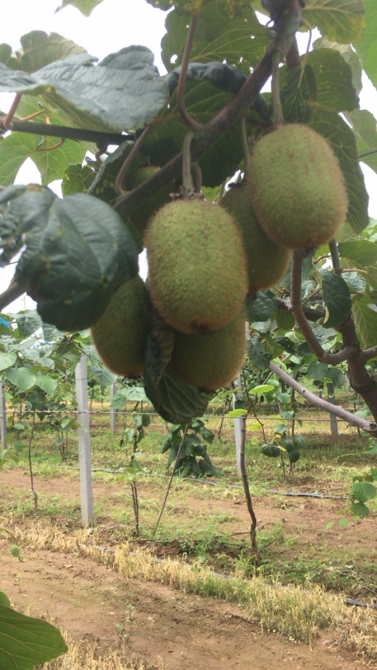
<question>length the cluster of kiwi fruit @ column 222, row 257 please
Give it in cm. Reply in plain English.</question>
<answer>I make the cluster of kiwi fruit @ column 222, row 257 about 16.2 centimeters.</answer>
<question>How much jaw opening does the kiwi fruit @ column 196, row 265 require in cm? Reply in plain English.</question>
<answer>4.8 centimeters</answer>
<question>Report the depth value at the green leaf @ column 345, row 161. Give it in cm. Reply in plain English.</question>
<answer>Depth: 52.9 centimeters.</answer>
